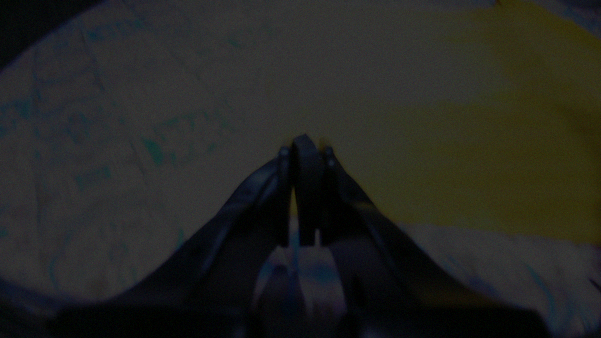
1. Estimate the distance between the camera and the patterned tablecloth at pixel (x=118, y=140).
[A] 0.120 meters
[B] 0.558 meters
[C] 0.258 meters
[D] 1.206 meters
C
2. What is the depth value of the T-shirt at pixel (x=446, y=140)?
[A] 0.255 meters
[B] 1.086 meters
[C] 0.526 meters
A
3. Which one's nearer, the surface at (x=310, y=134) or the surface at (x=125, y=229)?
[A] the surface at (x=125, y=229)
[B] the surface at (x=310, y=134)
A
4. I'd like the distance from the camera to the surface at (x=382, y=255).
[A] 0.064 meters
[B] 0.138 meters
A
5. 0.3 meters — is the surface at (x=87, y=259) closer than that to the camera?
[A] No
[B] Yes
B
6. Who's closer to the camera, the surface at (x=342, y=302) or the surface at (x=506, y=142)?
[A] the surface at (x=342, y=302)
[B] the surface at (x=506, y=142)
A
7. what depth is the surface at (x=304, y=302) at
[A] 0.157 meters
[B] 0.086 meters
A
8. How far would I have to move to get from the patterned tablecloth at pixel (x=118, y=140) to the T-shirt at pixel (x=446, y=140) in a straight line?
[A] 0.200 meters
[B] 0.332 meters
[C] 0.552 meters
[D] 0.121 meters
B
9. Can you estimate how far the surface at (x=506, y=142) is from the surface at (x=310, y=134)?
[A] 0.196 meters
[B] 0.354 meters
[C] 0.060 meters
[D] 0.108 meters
A
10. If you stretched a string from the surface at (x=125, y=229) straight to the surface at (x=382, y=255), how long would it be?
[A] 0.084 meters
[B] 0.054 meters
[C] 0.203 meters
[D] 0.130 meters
C
